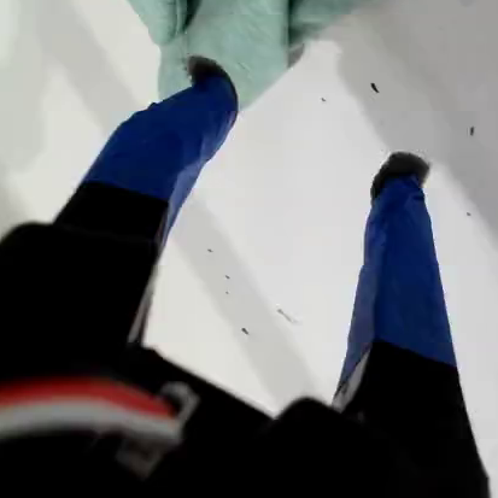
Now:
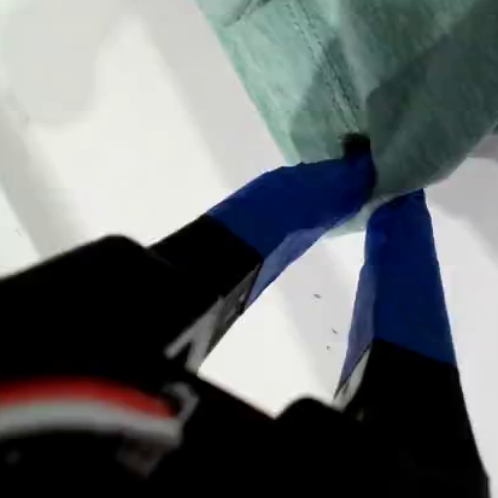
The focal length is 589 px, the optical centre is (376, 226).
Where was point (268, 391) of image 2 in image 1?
[219, 372]
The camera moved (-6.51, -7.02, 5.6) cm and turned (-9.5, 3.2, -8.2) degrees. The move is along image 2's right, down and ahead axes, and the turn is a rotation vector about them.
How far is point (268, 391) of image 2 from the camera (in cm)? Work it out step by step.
Match in image 1: (219, 372)
Lens distortion: small
Without the rotation = (219, 372) rotated by (9.5, -3.2, 8.2) degrees = (175, 248)
Parallax in y = 248 - 391 = -143 px
Pixels from centre = 248 - 226 = 22 px
Depth = (focal length * move down - pixels from centre * move ahead) / parallax = (589 * (-7.02) - 22 * 5.6) / (-143) = (-4134.78 - 123.2) / (-143) = -4257.98 / (-143) = 29.8 cm
